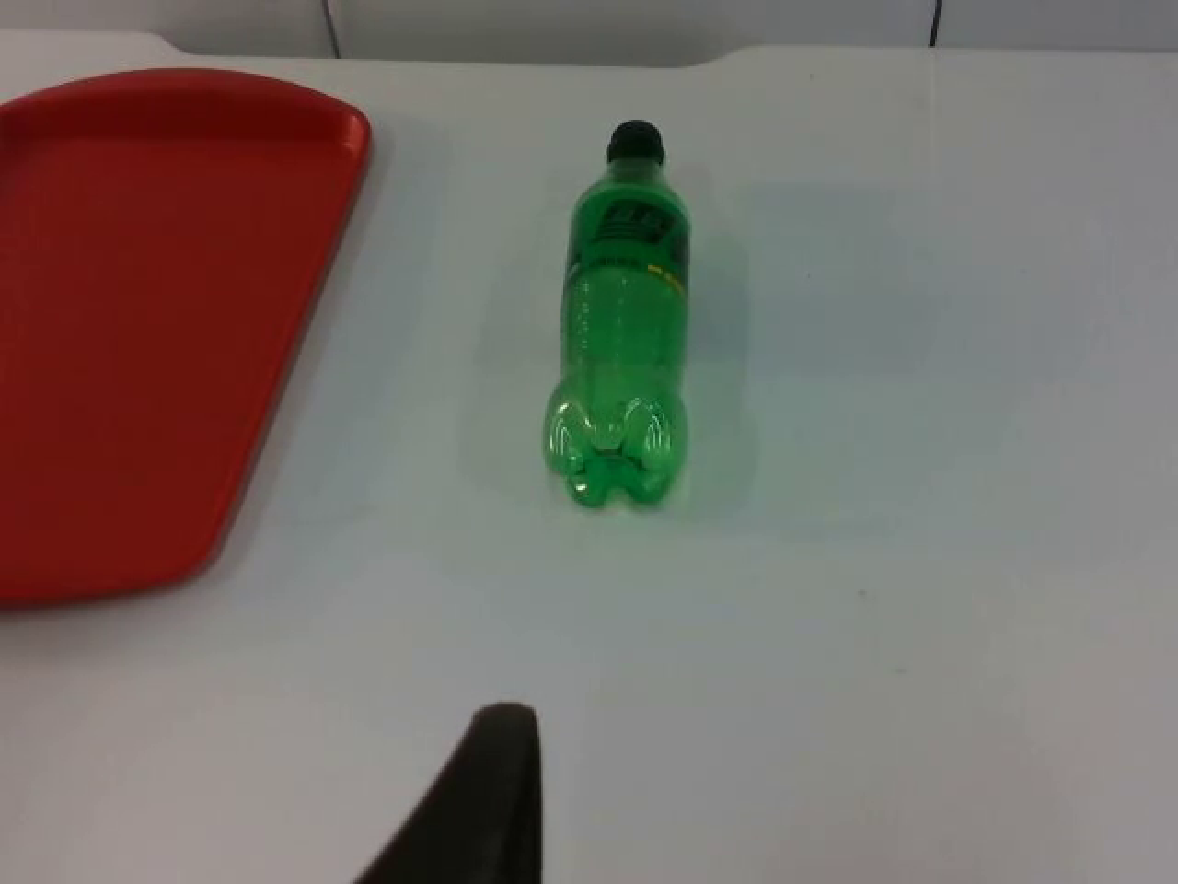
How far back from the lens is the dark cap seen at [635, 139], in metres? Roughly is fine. 0.59
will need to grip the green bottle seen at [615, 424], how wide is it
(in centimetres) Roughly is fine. 6
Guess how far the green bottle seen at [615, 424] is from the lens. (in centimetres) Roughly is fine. 45
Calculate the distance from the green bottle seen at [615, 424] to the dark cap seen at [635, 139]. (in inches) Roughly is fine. 8
